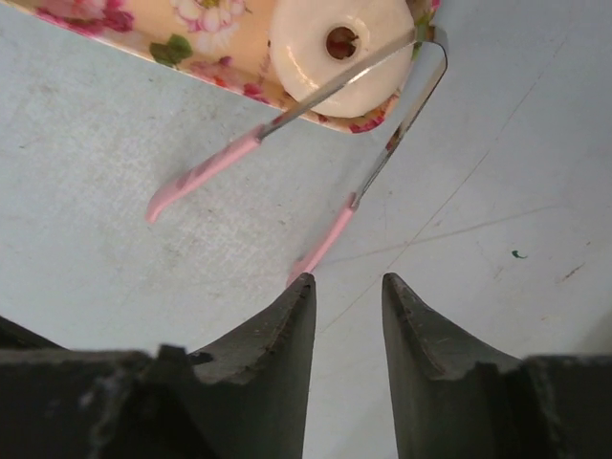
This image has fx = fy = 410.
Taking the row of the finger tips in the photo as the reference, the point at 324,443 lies below it.
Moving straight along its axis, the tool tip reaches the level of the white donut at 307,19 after 11.1 cm.
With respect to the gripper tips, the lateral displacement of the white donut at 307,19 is 1.8 cm left.
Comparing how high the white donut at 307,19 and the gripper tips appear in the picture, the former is higher.
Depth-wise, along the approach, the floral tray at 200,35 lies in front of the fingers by 13.0 cm.
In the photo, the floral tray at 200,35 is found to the left of the gripper.
